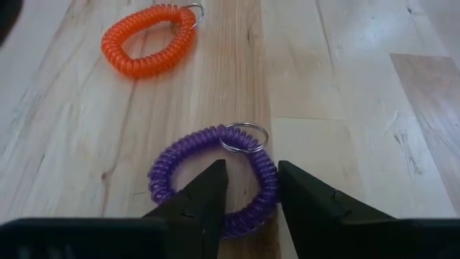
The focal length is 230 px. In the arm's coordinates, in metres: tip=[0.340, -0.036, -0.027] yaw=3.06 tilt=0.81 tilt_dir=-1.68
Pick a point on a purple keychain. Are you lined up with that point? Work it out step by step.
Purple keychain: at (267, 179)
Where the gripper would land if lowered vertically: (253, 172)
Error right in the image ~ 0.004 m
Error up in the image ~ -0.008 m
Image right, in the arm's axes = (cos(yaw), sin(yaw)) = (cos(3.06), sin(3.06)) = (-0.997, 0.082)
Image up, in the arm's axes = (-sin(yaw), cos(yaw)) = (-0.082, -0.997)
Move = error right * image right + error up * image up = 0.004 * (-0.997, 0.082) + (-0.008) * (-0.082, -0.997) = (-0.003, 0.008) m
Goal = tip + move = (0.340, -0.036) + (-0.003, 0.008) = (0.337, -0.028) m
Distance to move = sqrt((-0.003)**2 + 0.008**2) = 0.009 m
Lined up (within 0.02 m)? 0.009 < 0.02, so yes
